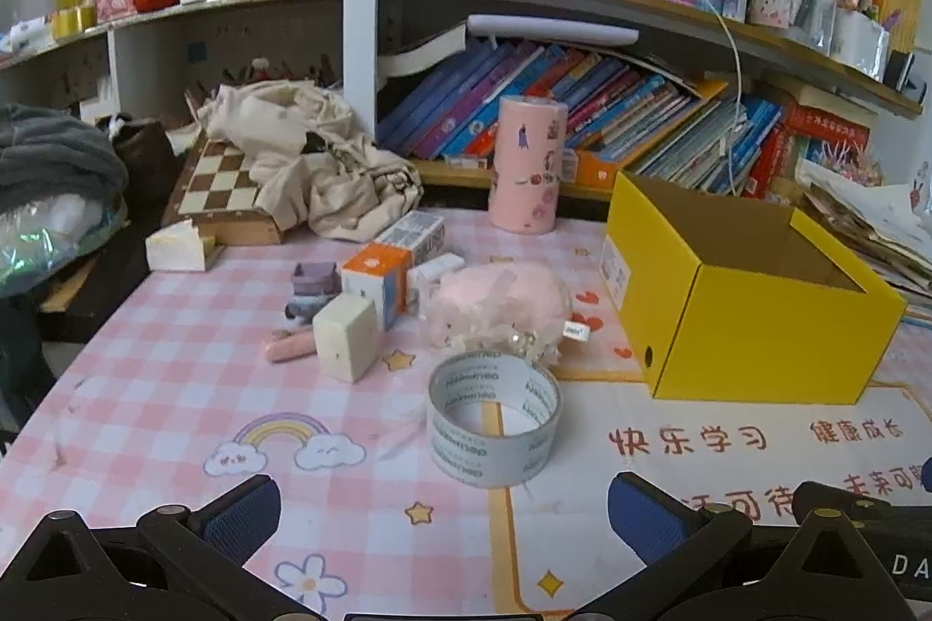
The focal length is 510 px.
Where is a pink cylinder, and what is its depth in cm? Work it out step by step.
Position in the image: (526, 164)
Opposite edges: (493, 162), (563, 169)
Apparent span = √((563 - 493)² + (169 - 162)²) = 70 px
Real span ≈ 8.4 cm
Distance from the camera = focal length × real span / apparent span = 510 × 8.4 / 70 = 61.2 cm
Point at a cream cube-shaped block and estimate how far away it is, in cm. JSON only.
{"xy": [345, 337], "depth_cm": 34.5}
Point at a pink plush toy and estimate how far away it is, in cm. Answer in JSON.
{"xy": [499, 302], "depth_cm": 36.1}
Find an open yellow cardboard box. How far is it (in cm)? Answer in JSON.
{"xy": [776, 323], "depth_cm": 32.1}
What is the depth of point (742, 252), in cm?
50.8
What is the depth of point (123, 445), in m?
0.302
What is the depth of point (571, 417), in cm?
35.7
